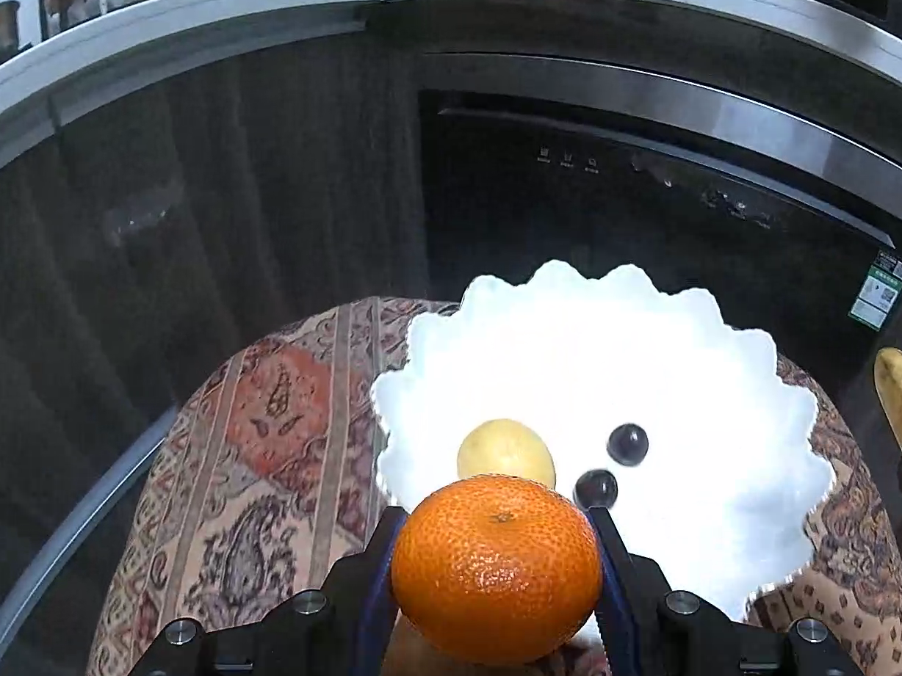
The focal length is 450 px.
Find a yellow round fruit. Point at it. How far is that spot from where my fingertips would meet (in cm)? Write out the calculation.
Where the fingertips would meet: at (493, 519), depth ≈ 13.1 cm
Yellow round fruit: at (502, 445), depth ≈ 24.5 cm
Forward = object depth - fingertip depth = 24.5 - 13.1 = 11.4 cm
Right of the fingertips ≈ 0.4 cm
Down from the fingertips ≈ -1.1 cm
Distance = sqrt(forward^2 + right^2 + down^2) = sqrt(11.4^2 + 0.4^2 + (-1.1)^2) = 11.5 cm
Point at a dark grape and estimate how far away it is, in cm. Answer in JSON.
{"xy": [629, 438], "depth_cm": 28.5}
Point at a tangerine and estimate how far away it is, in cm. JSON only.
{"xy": [493, 571], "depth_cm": 8.2}
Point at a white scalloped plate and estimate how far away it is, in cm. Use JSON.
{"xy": [571, 356], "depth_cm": 34.5}
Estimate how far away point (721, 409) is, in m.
0.31
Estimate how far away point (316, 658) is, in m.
0.06
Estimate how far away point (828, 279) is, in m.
0.36
